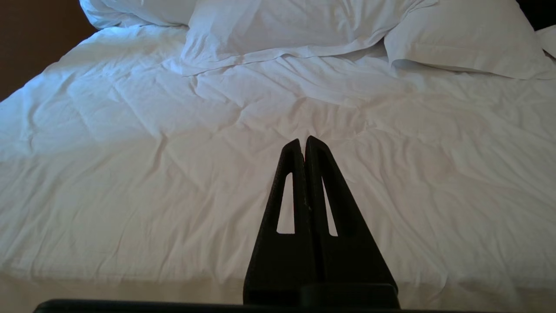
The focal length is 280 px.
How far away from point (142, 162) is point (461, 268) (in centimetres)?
57.6

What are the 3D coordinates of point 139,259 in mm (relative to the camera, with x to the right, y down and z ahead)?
(-216, 155, 429)

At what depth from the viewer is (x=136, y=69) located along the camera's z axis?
848mm

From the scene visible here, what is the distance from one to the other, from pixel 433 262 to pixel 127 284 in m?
0.458

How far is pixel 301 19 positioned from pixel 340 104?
0.328m

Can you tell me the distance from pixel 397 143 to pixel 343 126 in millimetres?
118

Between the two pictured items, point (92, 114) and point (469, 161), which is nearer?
point (469, 161)

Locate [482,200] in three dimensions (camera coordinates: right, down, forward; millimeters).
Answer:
(342, 70, 469)

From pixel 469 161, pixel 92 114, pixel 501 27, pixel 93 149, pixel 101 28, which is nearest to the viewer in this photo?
pixel 469 161

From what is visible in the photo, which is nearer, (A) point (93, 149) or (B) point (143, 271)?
(B) point (143, 271)

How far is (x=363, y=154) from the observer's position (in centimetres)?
55.9

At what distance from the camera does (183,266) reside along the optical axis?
1.373 ft

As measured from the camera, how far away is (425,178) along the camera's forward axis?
0.508 m

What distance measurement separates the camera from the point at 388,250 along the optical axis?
0.420m

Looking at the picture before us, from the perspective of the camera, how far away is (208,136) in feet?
2.007

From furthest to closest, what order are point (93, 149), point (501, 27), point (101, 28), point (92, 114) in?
point (101, 28) > point (501, 27) > point (92, 114) > point (93, 149)

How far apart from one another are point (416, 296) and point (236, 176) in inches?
13.61

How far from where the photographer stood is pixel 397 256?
416 mm

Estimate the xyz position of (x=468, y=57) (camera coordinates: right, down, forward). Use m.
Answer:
(0.515, -0.275, 0.758)

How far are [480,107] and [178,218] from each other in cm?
70.9

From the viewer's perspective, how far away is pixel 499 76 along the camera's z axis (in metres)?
0.771

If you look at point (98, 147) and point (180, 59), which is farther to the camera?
point (180, 59)

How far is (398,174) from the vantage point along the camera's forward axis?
20.39 inches
